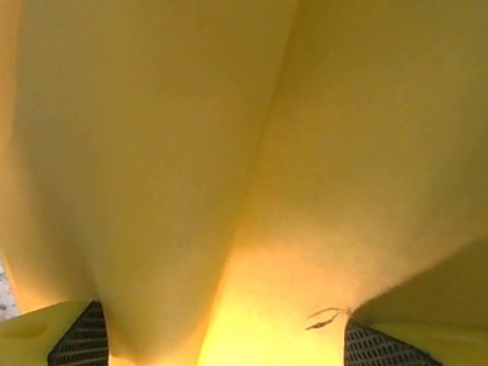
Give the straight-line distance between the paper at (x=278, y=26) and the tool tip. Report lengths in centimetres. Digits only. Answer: 5.2
